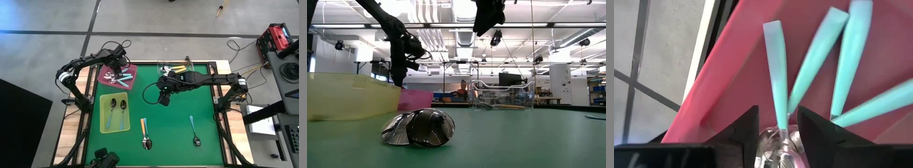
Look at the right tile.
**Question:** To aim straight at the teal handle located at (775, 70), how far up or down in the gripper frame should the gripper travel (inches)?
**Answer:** up by 0.7

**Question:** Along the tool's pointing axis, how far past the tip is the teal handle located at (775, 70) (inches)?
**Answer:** 2.2

